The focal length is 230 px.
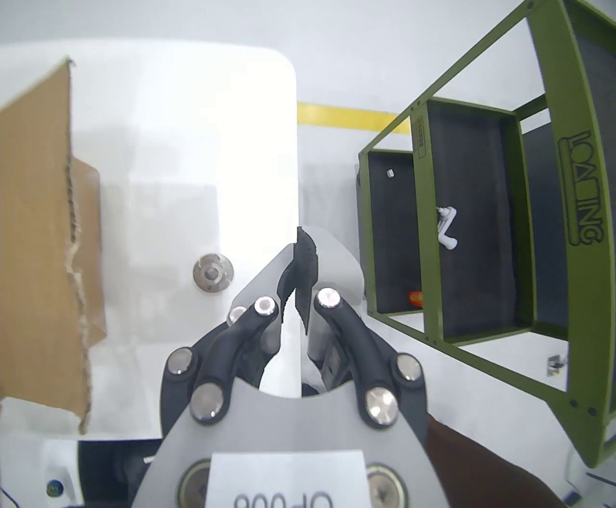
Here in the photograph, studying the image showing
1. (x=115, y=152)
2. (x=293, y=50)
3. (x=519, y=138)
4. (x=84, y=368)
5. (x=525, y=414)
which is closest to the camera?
(x=84, y=368)

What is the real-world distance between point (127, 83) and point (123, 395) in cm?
44.9

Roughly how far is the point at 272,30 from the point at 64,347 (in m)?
1.33

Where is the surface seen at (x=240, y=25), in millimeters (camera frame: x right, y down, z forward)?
(-238, -973, 950)

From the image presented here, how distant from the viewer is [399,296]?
35.52 inches

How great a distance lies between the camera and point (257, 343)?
0.274 feet

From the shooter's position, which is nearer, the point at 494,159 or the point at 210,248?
the point at 210,248

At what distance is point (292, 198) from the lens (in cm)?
35.9

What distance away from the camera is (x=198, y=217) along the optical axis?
335 mm

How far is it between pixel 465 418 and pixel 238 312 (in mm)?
1575

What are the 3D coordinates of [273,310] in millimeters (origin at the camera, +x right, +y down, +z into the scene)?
(-9, 23, 85)

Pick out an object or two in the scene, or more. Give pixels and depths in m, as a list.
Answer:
- white label (288, 463): 0.047 m

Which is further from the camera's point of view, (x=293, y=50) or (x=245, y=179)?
(x=293, y=50)

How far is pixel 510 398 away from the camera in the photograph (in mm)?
1138

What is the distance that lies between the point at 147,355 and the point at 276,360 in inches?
7.14

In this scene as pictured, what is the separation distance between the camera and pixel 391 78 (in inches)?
42.40

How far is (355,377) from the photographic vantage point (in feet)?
0.22

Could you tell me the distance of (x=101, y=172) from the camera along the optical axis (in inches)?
12.38
